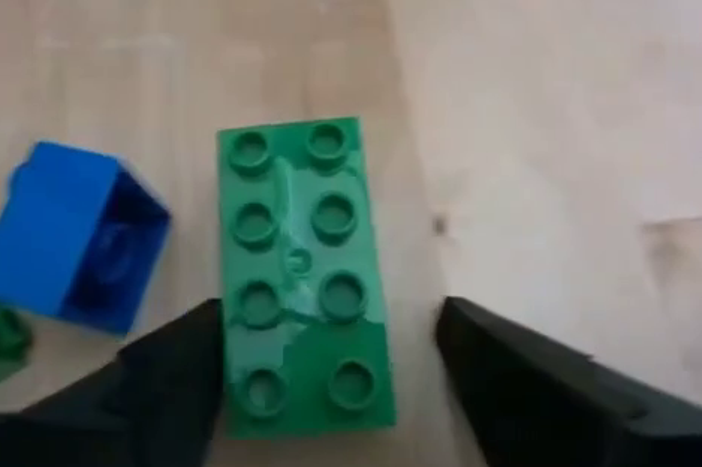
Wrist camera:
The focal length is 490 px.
From the camera's view, which side of the green block at (303, 300) faces away from the blue block at (71, 247), right or left, so a sideways reach there won't hit the blue block at (71, 247)?
right
Sweeping across the image from its left edge, which of the blue block at (71, 247) or the green block at (303, 300) would the gripper draw level with first?
the blue block
